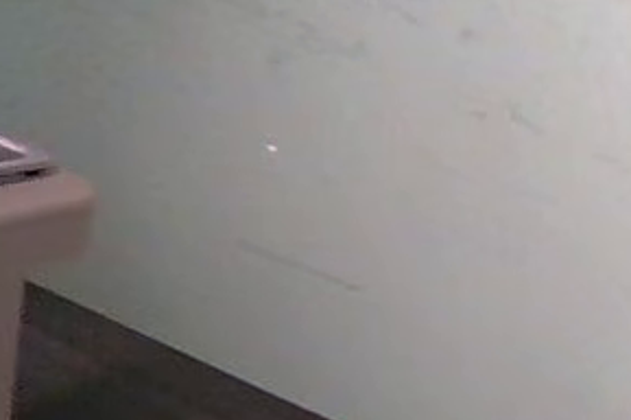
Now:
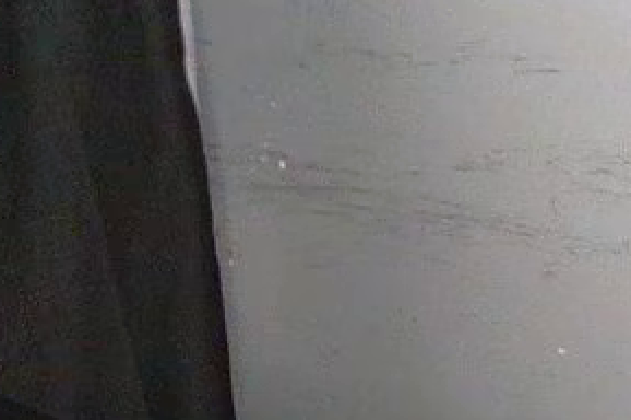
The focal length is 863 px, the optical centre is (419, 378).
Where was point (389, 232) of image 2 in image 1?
out of view
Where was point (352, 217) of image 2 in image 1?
out of view
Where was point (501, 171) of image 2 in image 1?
out of view
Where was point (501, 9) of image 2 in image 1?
out of view
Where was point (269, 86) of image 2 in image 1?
out of view
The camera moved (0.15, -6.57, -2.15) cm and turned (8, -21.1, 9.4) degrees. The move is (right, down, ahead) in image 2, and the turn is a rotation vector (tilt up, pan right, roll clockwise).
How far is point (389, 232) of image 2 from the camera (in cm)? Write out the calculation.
Match in image 1: out of view, so can't triangulate
Depth by eye ≈ 83.5 cm
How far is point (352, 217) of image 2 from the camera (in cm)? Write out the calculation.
Match in image 1: out of view, so can't triangulate
Depth by eye ≈ 85.6 cm
